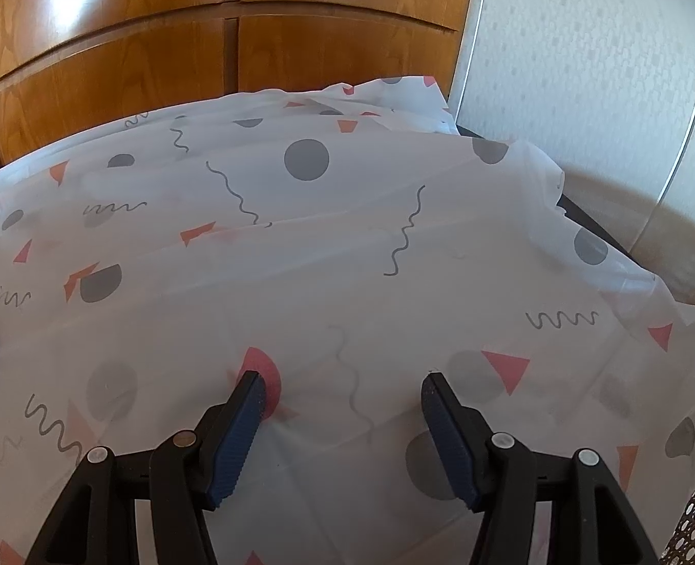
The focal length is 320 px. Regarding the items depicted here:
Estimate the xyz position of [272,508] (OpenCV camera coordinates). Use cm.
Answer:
(-2.5, 7.5, 8.3)

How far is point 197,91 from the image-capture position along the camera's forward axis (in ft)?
1.077

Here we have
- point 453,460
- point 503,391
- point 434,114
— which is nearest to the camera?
point 453,460

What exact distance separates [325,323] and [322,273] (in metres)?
0.033

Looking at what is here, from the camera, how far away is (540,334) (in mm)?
152

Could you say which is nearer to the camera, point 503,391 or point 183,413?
point 183,413

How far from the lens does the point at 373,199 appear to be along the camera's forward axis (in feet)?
0.691

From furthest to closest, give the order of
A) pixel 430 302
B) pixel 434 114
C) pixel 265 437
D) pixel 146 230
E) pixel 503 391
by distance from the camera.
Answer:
pixel 434 114 > pixel 146 230 > pixel 430 302 > pixel 503 391 > pixel 265 437

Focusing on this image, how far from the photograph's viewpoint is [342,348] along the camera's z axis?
0.440 feet

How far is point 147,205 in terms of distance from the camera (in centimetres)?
20.2

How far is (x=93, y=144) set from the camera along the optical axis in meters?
0.260

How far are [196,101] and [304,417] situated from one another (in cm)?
41.7

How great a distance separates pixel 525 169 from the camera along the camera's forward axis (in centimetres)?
20.1

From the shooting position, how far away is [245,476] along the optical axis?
3.55 inches

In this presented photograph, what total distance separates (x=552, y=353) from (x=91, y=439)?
22.7 cm

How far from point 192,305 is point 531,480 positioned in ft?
0.499

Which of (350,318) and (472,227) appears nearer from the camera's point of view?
(350,318)

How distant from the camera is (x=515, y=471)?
0.058 meters

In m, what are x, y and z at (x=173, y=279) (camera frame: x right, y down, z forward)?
(-0.093, -0.002, 0.151)

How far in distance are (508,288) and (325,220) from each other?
12.2cm

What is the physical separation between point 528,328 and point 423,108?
1.050 feet

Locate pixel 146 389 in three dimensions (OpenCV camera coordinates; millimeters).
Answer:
(-85, 44, 107)

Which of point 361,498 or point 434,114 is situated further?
point 434,114
